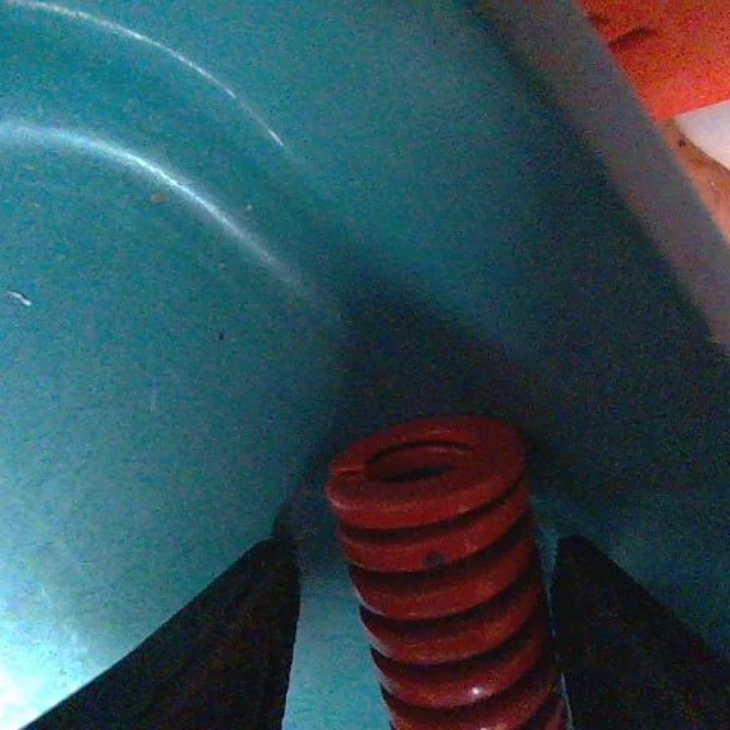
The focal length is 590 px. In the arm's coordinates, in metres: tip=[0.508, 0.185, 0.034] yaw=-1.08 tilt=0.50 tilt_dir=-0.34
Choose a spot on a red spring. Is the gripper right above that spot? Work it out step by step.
Red spring: pixel (428, 495)
Spot straight below the gripper: (426, 565)
Gap right in the image ~ -0.006 m
Gap up in the image ~ 0.019 m
Image right, in the arm's axes = (cos(yaw), sin(yaw)) = (cos(-1.08), sin(-1.08)) = (0.471, -0.882)
Image up, in the arm's axes = (-sin(yaw), cos(yaw)) = (0.882, 0.471)
Move = gap right * image right + gap up * image up = -0.006 * (0.471, -0.882) + 0.019 * (0.882, 0.471) = (0.014, 0.014) m
Target = tip + move = (0.508, 0.185) + (0.014, 0.014) = (0.522, 0.199) m
Length of the move = sqrt(0.014**2 + 0.014**2) = 0.01980 m
Lined up (within 0.02 m)? 0.01980 < 0.02, so yes
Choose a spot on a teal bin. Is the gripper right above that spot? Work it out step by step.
Teal bin: pixel (251, 236)
Spot straight below the gripper: (426, 565)
Gap right in the image ~ -0.025 m
Gap up in the image ~ 0.053 m
Image right, in the arm's axes = (cos(yaw), sin(yaw)) = (cos(-1.08), sin(-1.08)) = (0.471, -0.882)
Image up, in the arm's axes = (-sin(yaw), cos(yaw)) = (0.882, 0.471)
Move = gap right * image right + gap up * image up = -0.025 * (0.471, -0.882) + 0.053 * (0.882, 0.471) = (0.035, 0.047) m
Target = tip + move = (0.508, 0.185) + (0.035, 0.047) = (0.543, 0.232) m
Length of the move = sqrt(0.035**2 + 0.047**2) = 0.059 m
Lined up (within 0.02 m)? 0.059 >= 0.02, so no
